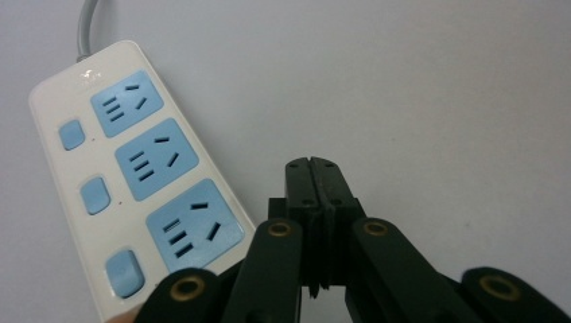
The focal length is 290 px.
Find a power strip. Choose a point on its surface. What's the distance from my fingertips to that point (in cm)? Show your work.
Where the fingertips would meet: pixel (312, 178), depth ≈ 11.2 cm
Power strip: pixel (159, 221), depth ≈ 12.9 cm
Forward = object depth - fingertip depth = 12.9 - 11.2 = 1.7 cm
Right of the fingertips ≈ -6.6 cm
Down from the fingertips ≈ 2.0 cm
Straight-line distance = √(forward² + right² + down²) = √(1.7² + (-6.6)² + 2.0²) = 7.1 cm
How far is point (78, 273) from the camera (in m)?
0.152
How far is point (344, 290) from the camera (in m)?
0.131
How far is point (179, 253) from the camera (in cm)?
12.2
